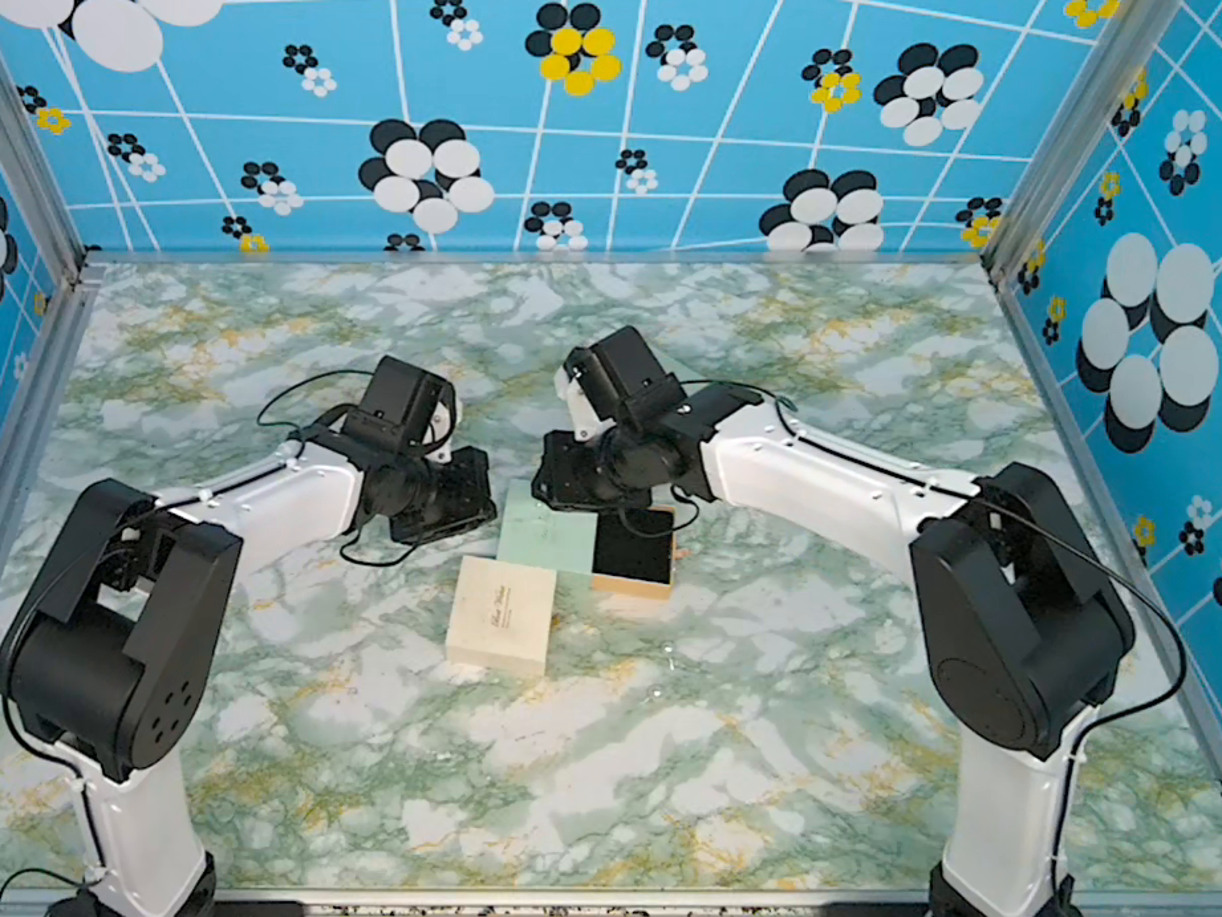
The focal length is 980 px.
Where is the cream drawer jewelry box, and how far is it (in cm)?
(499, 613), 89.4 cm
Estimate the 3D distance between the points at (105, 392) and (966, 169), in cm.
103.4
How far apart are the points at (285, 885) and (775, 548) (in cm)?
54.2
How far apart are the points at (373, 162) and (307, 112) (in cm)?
10.6
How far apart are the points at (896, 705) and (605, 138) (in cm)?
65.9
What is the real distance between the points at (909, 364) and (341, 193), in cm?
70.0
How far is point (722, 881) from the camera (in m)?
0.789
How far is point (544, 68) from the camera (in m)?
1.068
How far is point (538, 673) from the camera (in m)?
0.889
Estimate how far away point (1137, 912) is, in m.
0.779
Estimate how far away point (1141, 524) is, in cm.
101.3
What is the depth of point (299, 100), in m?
1.090
